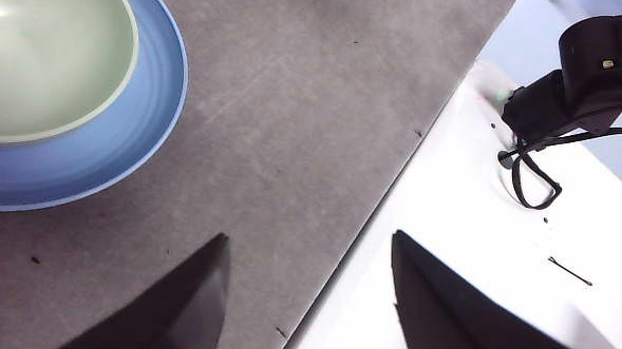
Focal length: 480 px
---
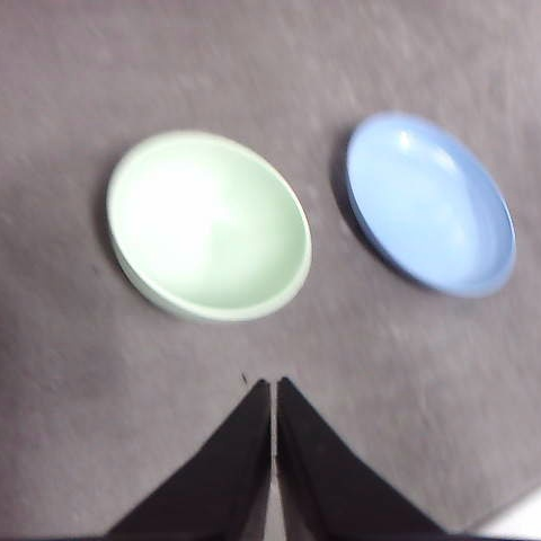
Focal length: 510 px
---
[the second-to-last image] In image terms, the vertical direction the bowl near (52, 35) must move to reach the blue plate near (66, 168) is down.
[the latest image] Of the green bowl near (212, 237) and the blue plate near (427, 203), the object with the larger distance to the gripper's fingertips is the blue plate.
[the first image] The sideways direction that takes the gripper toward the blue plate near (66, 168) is left.
